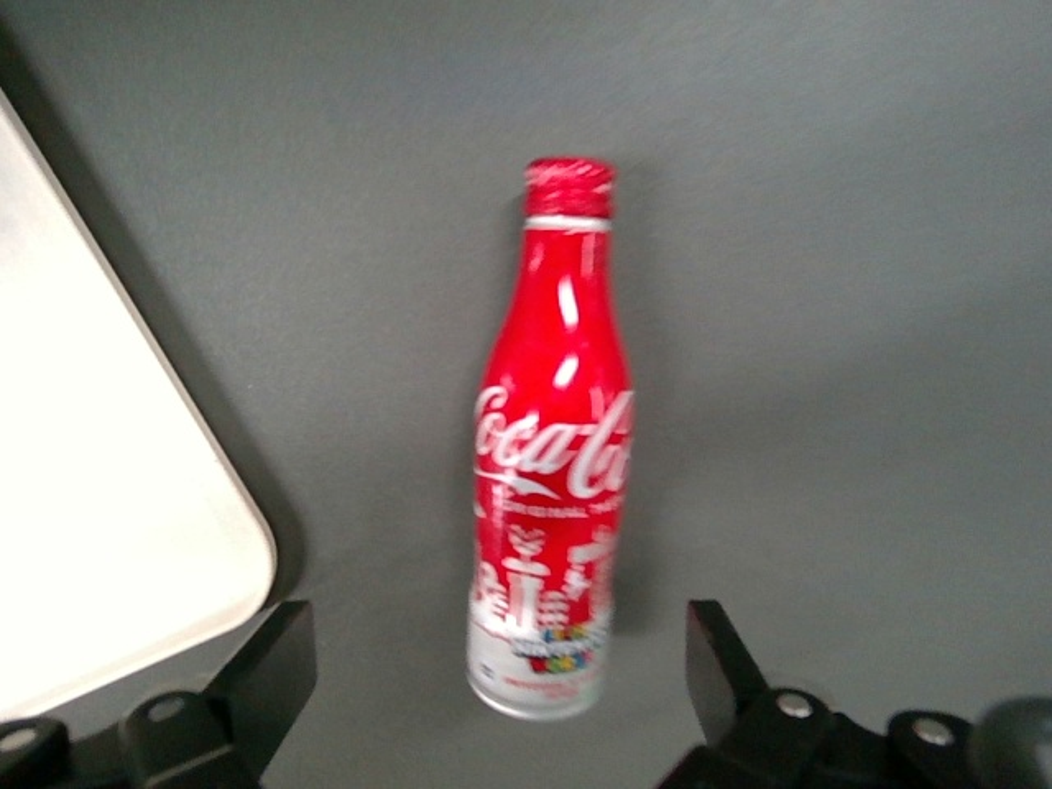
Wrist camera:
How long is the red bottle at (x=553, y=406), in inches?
My estimate is 7.2 inches.
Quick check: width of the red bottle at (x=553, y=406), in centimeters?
4.9 centimeters, roughly.
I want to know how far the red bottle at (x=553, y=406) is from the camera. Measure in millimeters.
Estimated at 192 millimeters.
